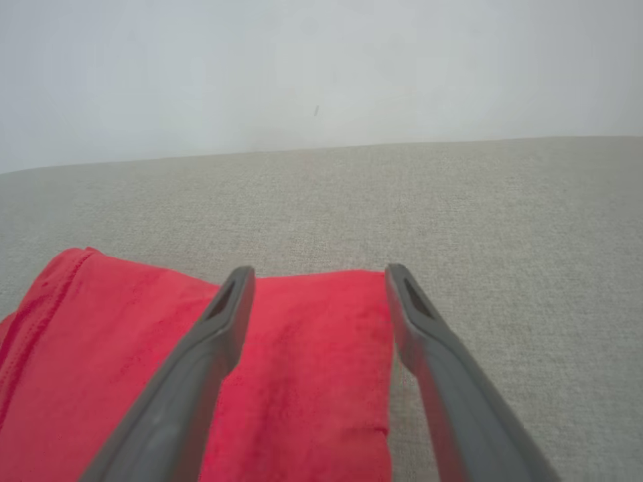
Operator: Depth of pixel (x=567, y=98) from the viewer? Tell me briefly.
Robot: Roughly 47.5cm.
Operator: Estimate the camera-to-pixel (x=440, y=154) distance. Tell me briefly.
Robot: Close to 35.7cm.
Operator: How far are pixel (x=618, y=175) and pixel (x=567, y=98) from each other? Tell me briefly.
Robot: 25.2cm or so.
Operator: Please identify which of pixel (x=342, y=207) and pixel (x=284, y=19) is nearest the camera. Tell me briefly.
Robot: Pixel (x=342, y=207) is the nearer one.
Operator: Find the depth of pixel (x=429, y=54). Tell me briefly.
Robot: 47.4cm from the camera.
